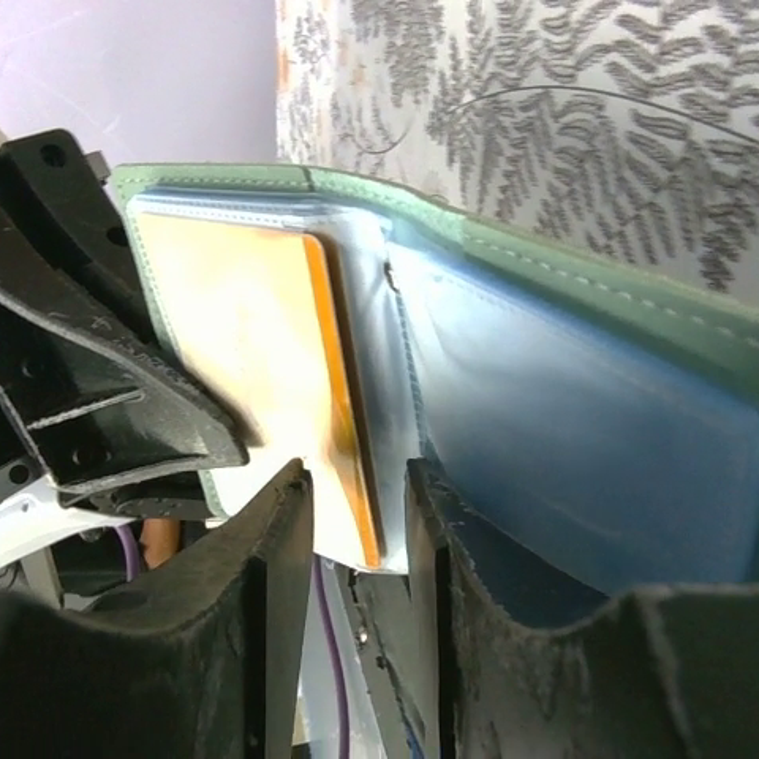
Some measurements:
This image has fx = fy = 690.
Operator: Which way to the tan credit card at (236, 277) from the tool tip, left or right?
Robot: Left
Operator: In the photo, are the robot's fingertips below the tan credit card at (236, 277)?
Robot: Yes
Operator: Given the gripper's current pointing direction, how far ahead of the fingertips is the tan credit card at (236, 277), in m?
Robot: ~0.031 m
